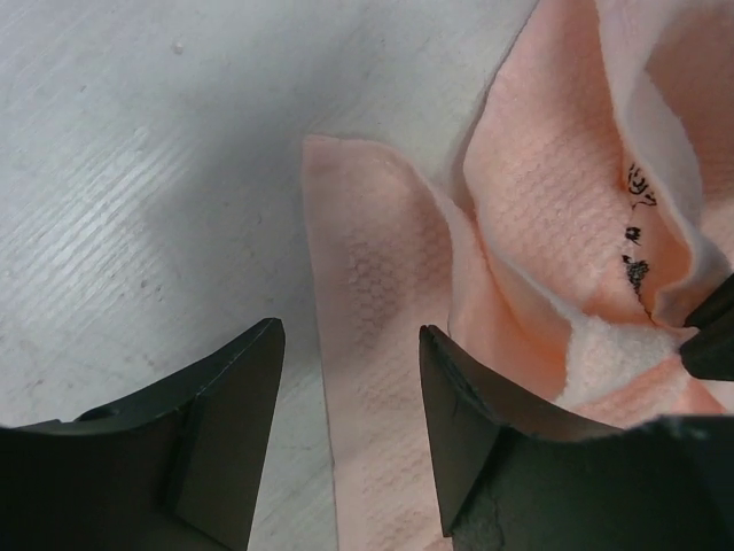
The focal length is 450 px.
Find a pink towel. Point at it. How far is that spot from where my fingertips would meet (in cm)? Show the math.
Where the fingertips would meet: at (349, 332), depth ~ 14.9 cm
Pink towel: at (594, 235), depth ~ 16.6 cm
Ahead = object depth - fingertip depth = 16.6 - 14.9 = 1.7 cm
Right of the fingertips ~ 9.0 cm
Down from the fingertips ~ -3.4 cm
Total distance = sqrt(ahead**2 + right**2 + down**2) = sqrt(1.7**2 + 9.0**2 + (-3.4)**2) = 9.8 cm
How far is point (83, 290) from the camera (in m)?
0.139
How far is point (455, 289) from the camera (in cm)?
16.2
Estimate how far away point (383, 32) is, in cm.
14.5
